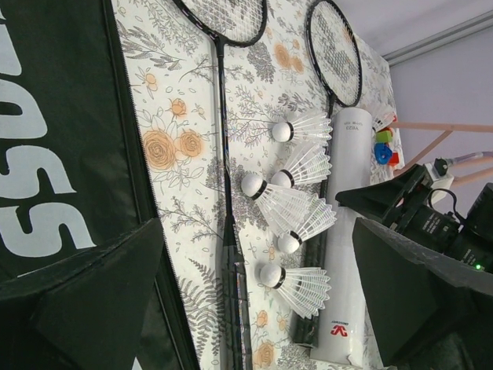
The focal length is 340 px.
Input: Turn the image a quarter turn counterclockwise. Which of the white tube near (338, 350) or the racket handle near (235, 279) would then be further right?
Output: The white tube.
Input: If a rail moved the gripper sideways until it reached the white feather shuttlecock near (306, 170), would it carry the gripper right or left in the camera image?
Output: Right.
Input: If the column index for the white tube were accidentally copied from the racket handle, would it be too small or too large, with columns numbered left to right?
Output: Too small.
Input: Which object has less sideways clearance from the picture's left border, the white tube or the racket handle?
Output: The racket handle.
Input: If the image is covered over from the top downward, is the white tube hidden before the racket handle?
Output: No.
